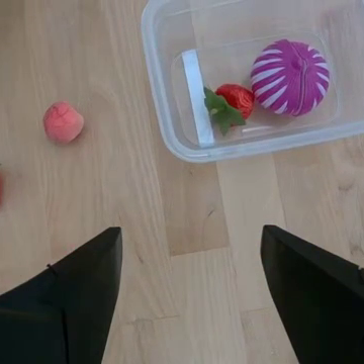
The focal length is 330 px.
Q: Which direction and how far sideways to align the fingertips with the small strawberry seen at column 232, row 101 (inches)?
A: Just about 1.7 in to the right.
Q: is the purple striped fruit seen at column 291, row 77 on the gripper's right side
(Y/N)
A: Y
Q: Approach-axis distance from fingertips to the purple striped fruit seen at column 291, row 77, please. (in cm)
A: 14.3 cm.
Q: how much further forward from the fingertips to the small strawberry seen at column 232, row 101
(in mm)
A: 150 mm ahead.
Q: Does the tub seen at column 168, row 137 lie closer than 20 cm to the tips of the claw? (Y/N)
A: Y
